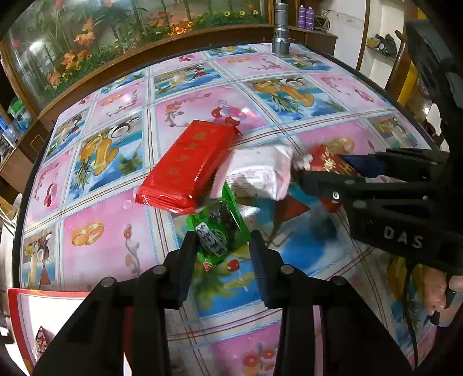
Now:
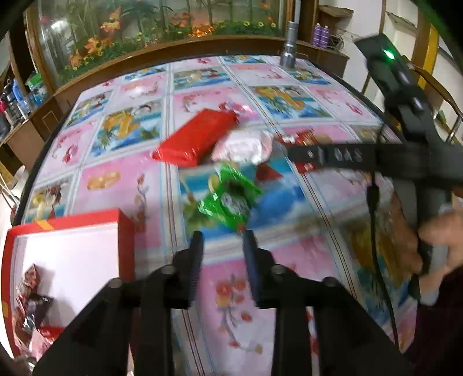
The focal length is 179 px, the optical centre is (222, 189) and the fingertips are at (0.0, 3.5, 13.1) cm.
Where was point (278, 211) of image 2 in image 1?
[309, 260]
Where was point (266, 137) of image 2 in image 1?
[281, 159]
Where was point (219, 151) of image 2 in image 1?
[221, 185]
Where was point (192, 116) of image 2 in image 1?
[179, 134]
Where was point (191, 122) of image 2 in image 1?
[178, 145]
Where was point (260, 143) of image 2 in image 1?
[273, 171]
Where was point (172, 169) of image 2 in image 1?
[164, 218]
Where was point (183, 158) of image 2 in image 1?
[175, 202]
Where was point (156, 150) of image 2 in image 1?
[140, 189]
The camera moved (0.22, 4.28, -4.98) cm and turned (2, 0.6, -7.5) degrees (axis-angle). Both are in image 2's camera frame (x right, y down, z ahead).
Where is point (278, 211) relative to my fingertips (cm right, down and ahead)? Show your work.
In image 1: (309, 260)
Lens distortion: too large to triangulate
Depth ≈ 16.1 cm
Right of the camera ≈ 5.3 cm
Down from the camera ≈ 2.1 cm
Offset = (right, down, depth) - fingertips = (5.3, 2.1, 16.1) - (0.0, 3.5, 13.1) = (5.3, -1.4, 3.0) cm
Between the fingers? no
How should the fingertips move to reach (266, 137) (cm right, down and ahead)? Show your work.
In image 1: (281, 159)
Lens distortion: small
Without the rotation = (281, 159) rotated by (-2, -0.6, 7.5) degrees = (282, 173)
Shift in y = 173 - 137 = 36 px
Pixels from centre = 173 - 189 = -16 px
Depth = (focal length · move down - pixels from centre · move ahead) / shift = (179 · 4.28 - (-16) · (-4.98)) / 36 = (766.12 - 79.68) / 36 = 686.44 / 36 = 19.1 cm
Right of the camera ≈ 4.9 cm
Down from the camera ≈ -5.9 cm
Offset = (right, down, depth) - fingertips = (4.9, -5.9, 19.1) - (0.0, 3.5, 13.1) = (4.9, -9.4, 6.0) cm
Between the fingers? no
